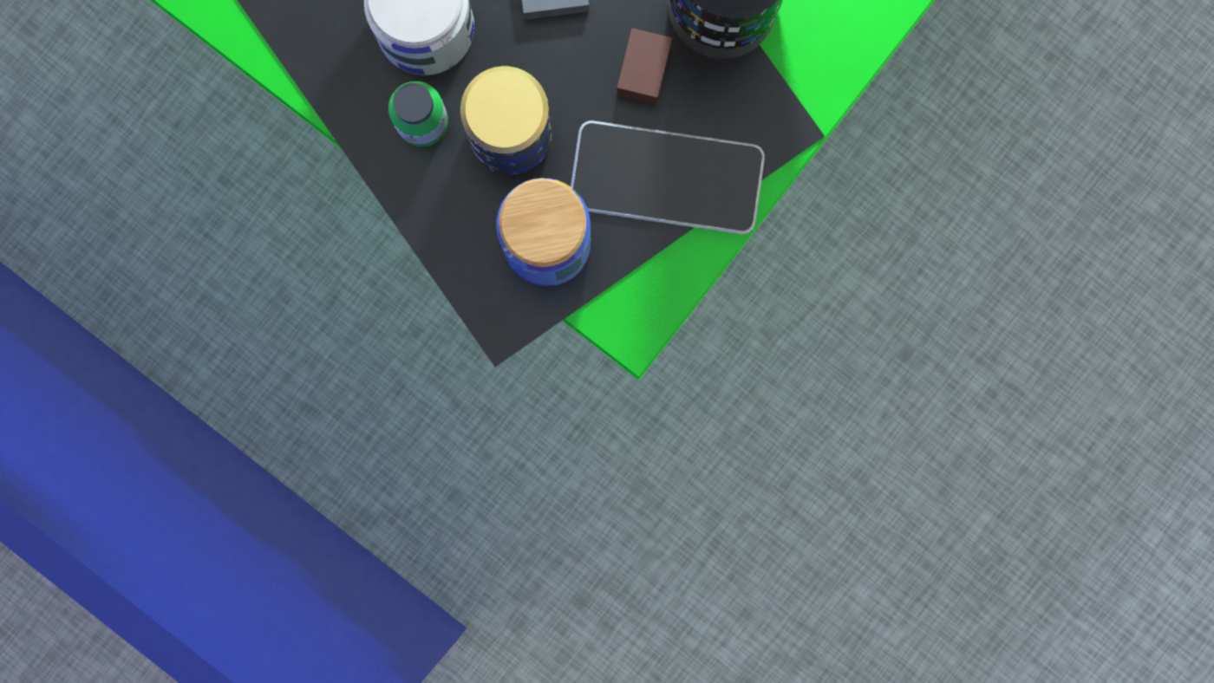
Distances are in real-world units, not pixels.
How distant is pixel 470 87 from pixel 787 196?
0.938 m

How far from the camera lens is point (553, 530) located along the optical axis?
247.0 centimetres

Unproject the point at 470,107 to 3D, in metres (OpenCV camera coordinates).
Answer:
(-0.102, -0.175, 1.609)

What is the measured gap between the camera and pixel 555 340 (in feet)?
8.150

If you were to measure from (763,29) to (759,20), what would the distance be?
0.181 feet

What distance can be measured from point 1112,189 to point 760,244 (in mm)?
415

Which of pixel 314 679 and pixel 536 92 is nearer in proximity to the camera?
pixel 314 679

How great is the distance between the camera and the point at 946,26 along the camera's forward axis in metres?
2.508

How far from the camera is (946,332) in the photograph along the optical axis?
2.486 m

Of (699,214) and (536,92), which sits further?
(699,214)

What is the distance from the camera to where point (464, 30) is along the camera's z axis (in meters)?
1.665

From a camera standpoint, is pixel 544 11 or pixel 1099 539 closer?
pixel 544 11

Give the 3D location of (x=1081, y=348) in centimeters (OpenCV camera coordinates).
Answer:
(54.8, 0.9, 248.6)

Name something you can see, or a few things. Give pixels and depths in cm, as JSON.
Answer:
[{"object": "block", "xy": [643, 66], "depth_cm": 170.1}, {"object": "bottle", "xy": [418, 113], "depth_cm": 164.4}]

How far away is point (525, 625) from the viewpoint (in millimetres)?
2464

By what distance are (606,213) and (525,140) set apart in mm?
136

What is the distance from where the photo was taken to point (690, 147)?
1.722 m

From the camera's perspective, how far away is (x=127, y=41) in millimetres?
2504
